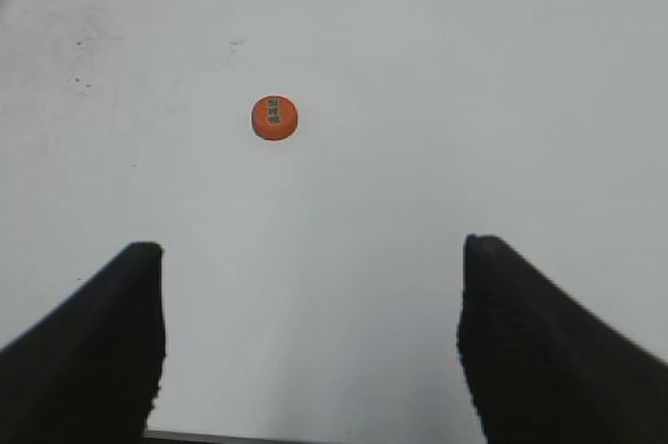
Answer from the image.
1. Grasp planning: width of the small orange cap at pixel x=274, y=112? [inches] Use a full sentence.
To grasp the small orange cap at pixel x=274, y=112, the gripper must open about 1.1 in.
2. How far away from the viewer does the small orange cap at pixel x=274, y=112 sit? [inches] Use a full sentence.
From the viewpoint of this photo, the small orange cap at pixel x=274, y=112 is 16.0 in away.
